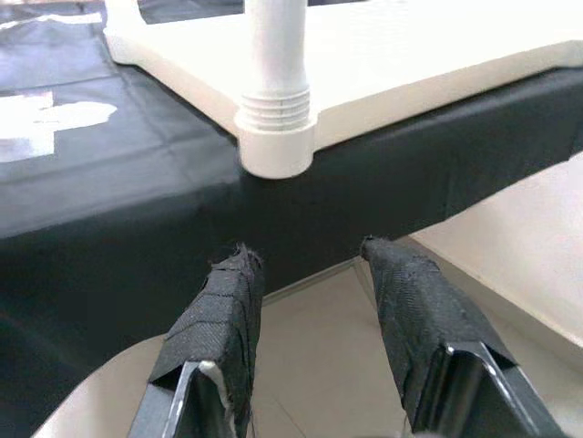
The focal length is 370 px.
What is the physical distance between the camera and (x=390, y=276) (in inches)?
3.34

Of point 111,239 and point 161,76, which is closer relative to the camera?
point 111,239

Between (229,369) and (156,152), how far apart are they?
21.4 centimetres

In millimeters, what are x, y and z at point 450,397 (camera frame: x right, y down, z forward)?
(27, 32, 65)

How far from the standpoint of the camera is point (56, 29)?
0.52 m

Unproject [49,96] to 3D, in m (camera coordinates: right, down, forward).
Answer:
(-0.217, -0.106, 0.323)

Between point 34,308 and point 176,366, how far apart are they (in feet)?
0.59

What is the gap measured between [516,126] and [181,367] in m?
0.36

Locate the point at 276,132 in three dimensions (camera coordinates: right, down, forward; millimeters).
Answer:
(-11, -48, 210)

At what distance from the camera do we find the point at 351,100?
0.24 m

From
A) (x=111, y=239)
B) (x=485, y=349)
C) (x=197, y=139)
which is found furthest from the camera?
(x=197, y=139)

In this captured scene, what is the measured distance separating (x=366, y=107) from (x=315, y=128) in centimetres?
4.5

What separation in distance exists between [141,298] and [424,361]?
0.19m

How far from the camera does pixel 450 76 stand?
0.30 metres

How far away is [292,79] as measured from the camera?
0.20 m

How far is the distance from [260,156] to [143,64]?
0.794 feet

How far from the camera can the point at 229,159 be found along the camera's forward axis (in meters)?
0.24

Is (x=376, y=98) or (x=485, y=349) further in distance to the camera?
(x=376, y=98)

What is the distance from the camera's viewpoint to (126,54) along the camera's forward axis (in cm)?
39.5

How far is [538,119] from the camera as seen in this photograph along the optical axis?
33.7 centimetres

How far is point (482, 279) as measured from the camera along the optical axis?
101.3cm

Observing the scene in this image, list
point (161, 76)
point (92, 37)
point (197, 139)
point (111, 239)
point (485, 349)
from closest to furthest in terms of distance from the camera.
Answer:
1. point (485, 349)
2. point (111, 239)
3. point (197, 139)
4. point (161, 76)
5. point (92, 37)
